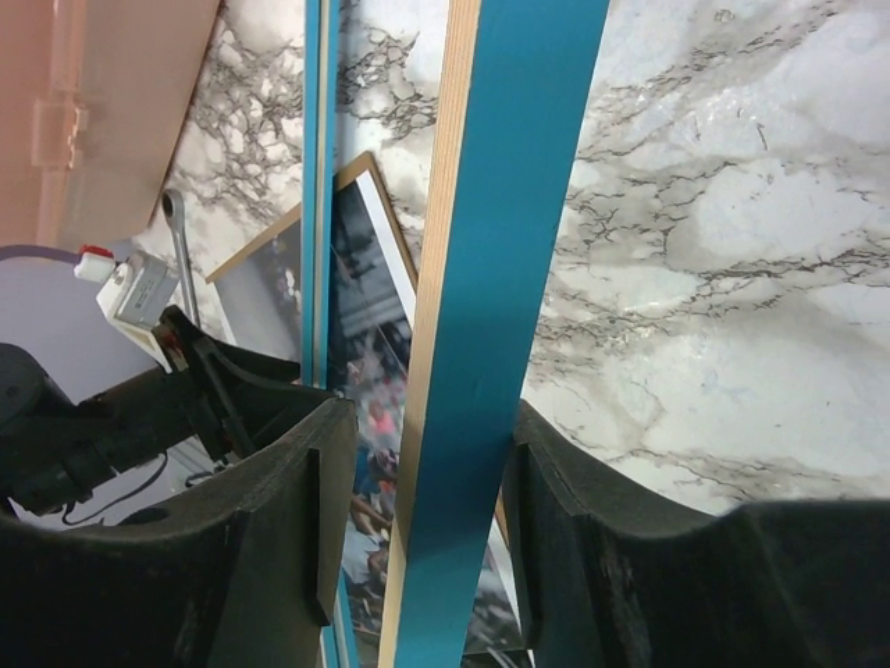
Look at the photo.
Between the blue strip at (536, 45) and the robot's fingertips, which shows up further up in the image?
The blue strip at (536, 45).
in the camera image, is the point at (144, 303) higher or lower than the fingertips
Higher.
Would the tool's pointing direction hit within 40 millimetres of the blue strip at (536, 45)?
No.
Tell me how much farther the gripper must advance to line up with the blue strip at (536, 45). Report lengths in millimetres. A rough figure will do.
10
